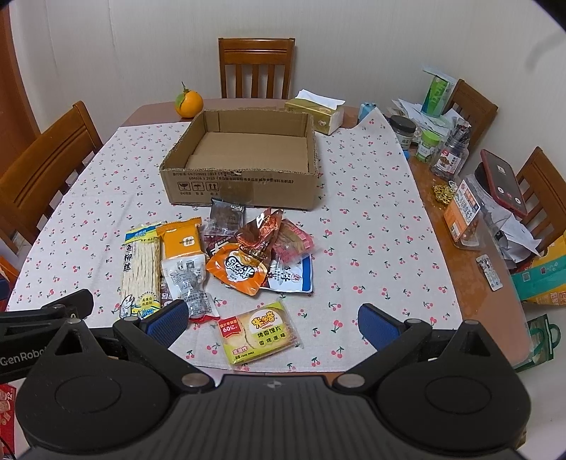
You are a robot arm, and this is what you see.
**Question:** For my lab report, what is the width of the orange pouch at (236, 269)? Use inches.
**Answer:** Around 1.9 inches.

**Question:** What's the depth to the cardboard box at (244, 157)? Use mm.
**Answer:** Around 518 millimetres.

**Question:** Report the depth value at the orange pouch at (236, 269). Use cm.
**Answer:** Around 35.1 centimetres.

